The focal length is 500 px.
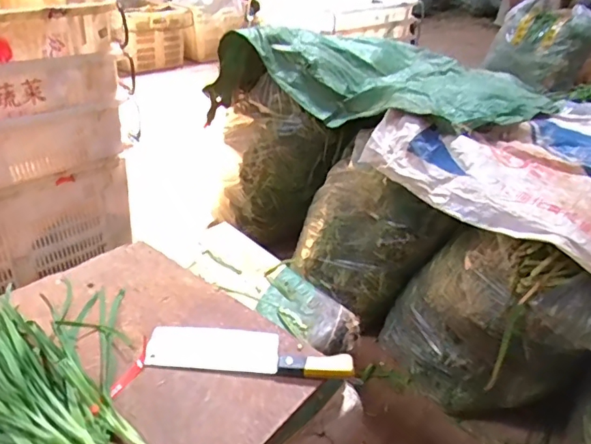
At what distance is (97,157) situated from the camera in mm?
1178

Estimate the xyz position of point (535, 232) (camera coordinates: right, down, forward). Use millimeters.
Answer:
(361, 16, 751)

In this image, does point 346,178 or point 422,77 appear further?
point 422,77

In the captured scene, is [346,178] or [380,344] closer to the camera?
[346,178]

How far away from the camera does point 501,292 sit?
81.7cm

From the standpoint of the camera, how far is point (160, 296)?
0.750m

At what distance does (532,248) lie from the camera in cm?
76.0

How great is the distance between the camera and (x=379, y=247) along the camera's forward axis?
3.424 ft

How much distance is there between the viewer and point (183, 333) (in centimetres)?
69.0

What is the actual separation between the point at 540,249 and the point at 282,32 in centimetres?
79.2

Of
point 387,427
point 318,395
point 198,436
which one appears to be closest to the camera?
point 198,436

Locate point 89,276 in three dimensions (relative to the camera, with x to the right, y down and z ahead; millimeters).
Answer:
(-321, 86, 778)

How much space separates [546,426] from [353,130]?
2.442 ft

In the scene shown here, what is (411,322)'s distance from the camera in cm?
105.6

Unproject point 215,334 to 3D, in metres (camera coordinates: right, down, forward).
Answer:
(-0.110, 0.156, 0.694)

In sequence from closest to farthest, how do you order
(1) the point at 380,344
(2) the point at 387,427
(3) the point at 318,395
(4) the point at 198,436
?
(4) the point at 198,436
(3) the point at 318,395
(2) the point at 387,427
(1) the point at 380,344

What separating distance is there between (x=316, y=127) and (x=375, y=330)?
50.9 centimetres

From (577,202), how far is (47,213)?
1078mm

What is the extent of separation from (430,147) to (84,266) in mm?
617

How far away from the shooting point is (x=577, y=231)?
735mm

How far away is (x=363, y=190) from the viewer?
104.4 centimetres

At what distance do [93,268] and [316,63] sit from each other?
69.1 cm

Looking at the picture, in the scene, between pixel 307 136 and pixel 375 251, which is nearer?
pixel 375 251
